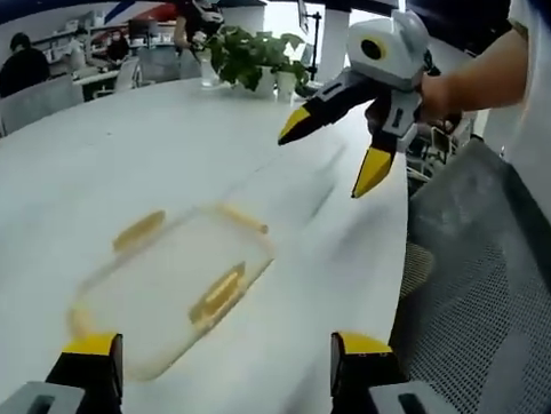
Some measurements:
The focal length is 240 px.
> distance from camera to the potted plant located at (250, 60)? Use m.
0.710
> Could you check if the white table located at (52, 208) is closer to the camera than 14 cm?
no
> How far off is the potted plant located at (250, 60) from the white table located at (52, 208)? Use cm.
73.4
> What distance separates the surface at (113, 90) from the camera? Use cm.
214.0
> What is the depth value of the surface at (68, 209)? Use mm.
220
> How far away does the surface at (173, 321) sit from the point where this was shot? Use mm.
152
